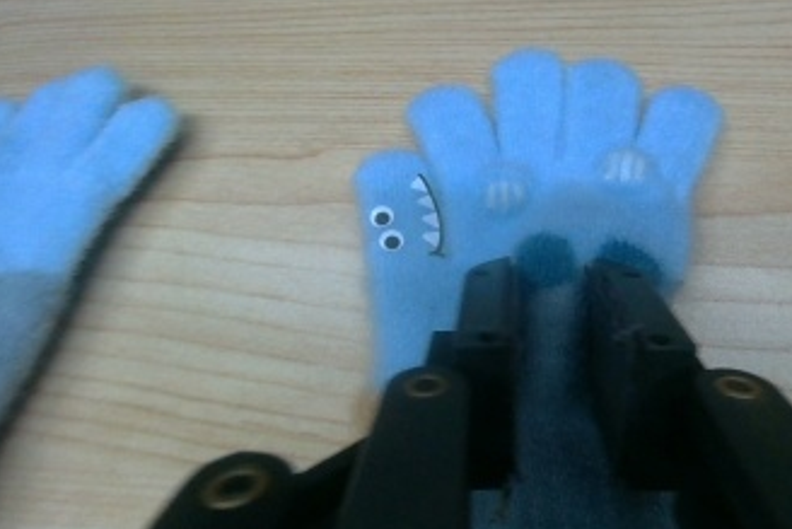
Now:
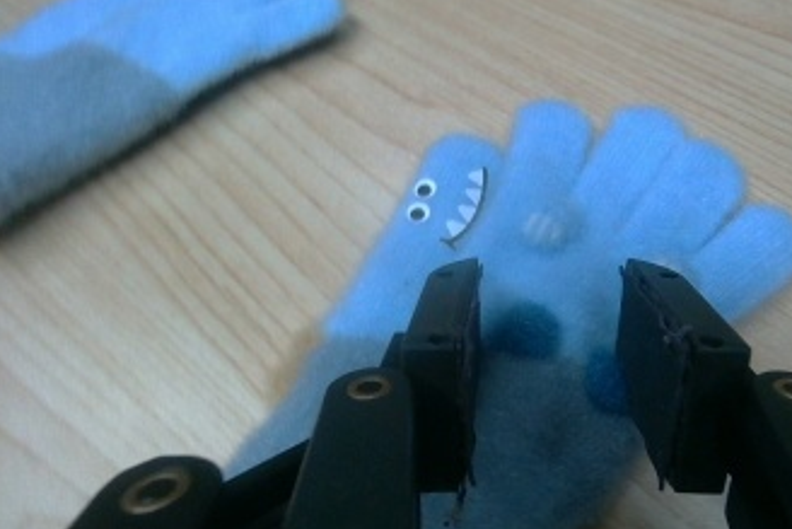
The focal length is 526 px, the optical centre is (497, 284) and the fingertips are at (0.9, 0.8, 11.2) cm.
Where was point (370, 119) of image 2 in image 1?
[269, 195]
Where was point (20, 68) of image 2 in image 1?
out of view
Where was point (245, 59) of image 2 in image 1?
[106, 206]
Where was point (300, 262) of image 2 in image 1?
[300, 355]
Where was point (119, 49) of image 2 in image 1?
out of view
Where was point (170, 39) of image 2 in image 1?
[15, 231]
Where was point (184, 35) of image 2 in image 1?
[27, 217]
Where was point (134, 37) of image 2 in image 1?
out of view
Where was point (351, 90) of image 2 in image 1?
[230, 179]
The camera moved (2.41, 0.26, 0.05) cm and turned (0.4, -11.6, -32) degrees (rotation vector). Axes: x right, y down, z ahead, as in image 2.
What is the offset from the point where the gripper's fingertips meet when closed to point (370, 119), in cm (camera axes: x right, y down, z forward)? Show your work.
In image 1: (269, 195)
Lens distortion: small
With the camera's turn undone = (269, 195) rotated by (-0.4, 11.6, 32) degrees = (457, 130)
Disparity in x = 457 − 370 = 87 px
Pixels from centre = 457 − 497 = -40 px
Depth = (focal length × move right − pixels from centre × move ahead) / disparity = (526 × 2.41 − (-40) × 0.05) / 87 = (1267.66 − (-2)) / 87 = 1269.66 / 87 = 14.6 cm
Right of the camera = (x − centre x) × depth / focal length = (370 − 497) × 14.6 / 526 = -3.5 cm
Down from the camera = (y − centre y) × depth / focal length = (119 − 284) × 14.6 / 526 = -4.6 cm
From the fingertips = (right, down, depth) − fingertips = (-3.5, -4.6, 14.6) − (0.9, 0.8, 11.2) = (-4.4, -5.4, 3.4) cm
If I closed now, would that point be between the fingertips? no
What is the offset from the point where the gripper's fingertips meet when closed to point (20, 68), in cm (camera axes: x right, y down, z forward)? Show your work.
In image 1: out of view, so can't triangulate
Depth by eye ≈ 13.4 cm
Right of the camera = (x − centre x) × depth / focal length = (20 − 497) × 13.4 / 526 = -12.2 cm
Down from the camera = (y − centre y) × depth / focal length = (68 − 284) × 13.4 / 526 = -5.5 cm
From the fingertips = (right, down, depth) − fingertips = (-12.2, -5.5, 13.4) − (0.9, 0.8, 11.2) = (-13.1, -6.3, 2.2) cm
If I closed now, would that point be between the fingertips? no
